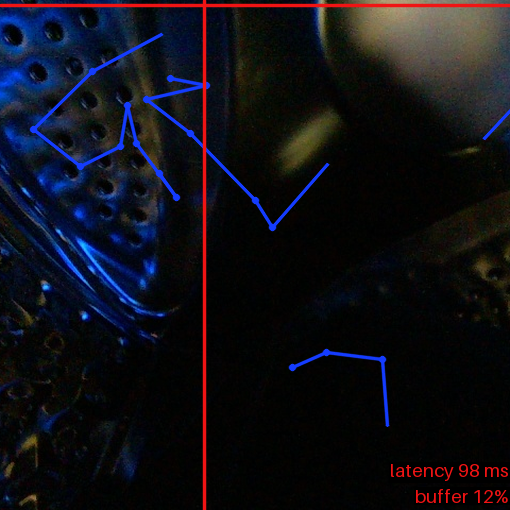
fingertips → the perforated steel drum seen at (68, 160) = 19.8 cm
